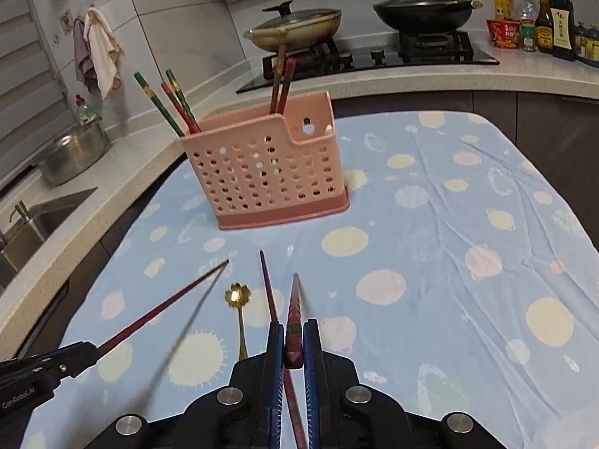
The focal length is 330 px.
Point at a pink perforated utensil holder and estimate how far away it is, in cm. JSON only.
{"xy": [264, 169], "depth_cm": 38.1}
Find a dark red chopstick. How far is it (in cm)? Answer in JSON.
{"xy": [161, 307], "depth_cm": 36.1}
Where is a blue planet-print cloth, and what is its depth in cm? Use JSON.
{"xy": [464, 290], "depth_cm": 27.8}
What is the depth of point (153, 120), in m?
0.90
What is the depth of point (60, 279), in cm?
43.0
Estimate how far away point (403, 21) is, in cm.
74.0
